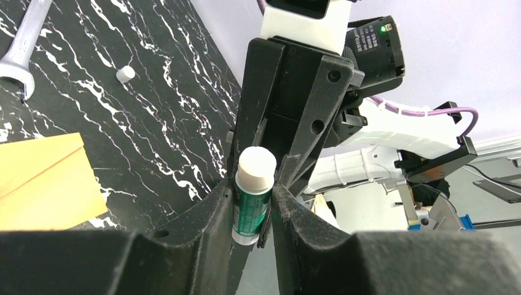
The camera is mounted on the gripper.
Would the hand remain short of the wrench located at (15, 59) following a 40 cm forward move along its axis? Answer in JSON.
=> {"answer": false}
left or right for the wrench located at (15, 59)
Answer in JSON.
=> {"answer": "left"}
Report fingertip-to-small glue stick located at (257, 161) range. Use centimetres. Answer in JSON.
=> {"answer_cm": 3.2}
